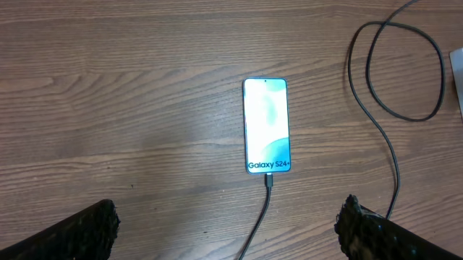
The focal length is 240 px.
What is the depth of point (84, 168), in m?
0.352
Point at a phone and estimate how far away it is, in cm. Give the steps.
Position in the image: (264, 90)
Edge pixels: (264, 78), (268, 172)
Apparent size = √((268 - 264)² + (172 - 78)²) = 94 px
Actual size ≈ 15.8 cm
Depth = focal length × actual size / apparent size = 240 × 15.8 / 94 = 40.3 cm
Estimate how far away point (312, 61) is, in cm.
42.5
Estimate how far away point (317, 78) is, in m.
0.424
